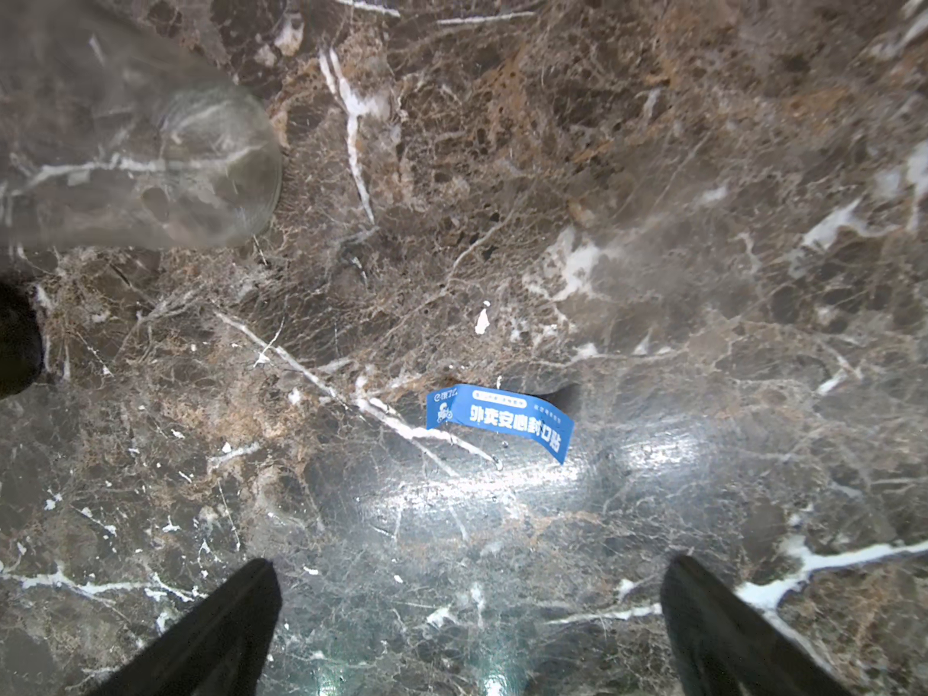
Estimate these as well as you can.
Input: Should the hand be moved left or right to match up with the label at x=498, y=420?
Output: Right.
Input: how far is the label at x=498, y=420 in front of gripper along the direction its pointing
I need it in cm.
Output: 9.5 centimetres.
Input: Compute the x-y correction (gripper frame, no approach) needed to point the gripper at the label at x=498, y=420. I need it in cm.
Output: Right by 1.3 centimetres, down by 2.5 centimetres.
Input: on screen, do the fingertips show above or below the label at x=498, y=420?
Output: Below.
